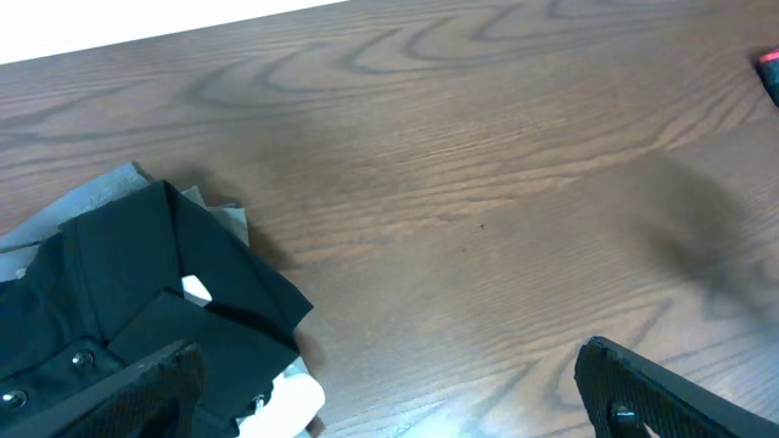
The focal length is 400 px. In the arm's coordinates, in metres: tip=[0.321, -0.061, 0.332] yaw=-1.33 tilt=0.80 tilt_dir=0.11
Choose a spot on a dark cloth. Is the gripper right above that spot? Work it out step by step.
Dark cloth: pixel (95, 303)
Going straight down, the gripper lands at: (346, 357)
Offset right in the picture ≈ -0.180 m
Offset up in the picture ≈ 0.033 m
Picture right, in the arm's axes = (cos(yaw), sin(yaw)) = (cos(-1.33), sin(-1.33)) = (0.238, -0.971)
Picture up, in the arm's axes = (-sin(yaw), cos(yaw)) = (0.971, 0.238)
Move = offset right × picture right + offset up × picture up = -0.180 × (0.238, -0.971) + 0.033 × (0.971, 0.238) = (-0.011, 0.183) m
Target = tip + move = (0.321, -0.061) + (-0.011, 0.183) = (0.310, 0.122) m
Length of the move = √((-0.011)² + 0.183²) = 0.183 m
Lined up (within 0.02 m)? 0.183 ≥ 0.02, so no
